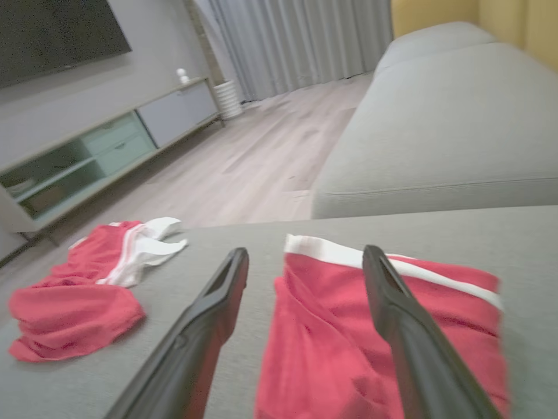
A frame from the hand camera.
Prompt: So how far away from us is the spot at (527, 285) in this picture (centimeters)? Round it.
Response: 21 centimeters

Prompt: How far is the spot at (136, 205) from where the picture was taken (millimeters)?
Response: 1942 millimeters

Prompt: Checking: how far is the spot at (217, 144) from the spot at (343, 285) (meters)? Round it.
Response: 2.54 meters

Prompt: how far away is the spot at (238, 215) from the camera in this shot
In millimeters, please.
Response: 1344 millimeters

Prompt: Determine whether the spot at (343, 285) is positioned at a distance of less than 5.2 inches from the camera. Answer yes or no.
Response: No

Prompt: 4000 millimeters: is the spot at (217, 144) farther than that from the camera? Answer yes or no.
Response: No

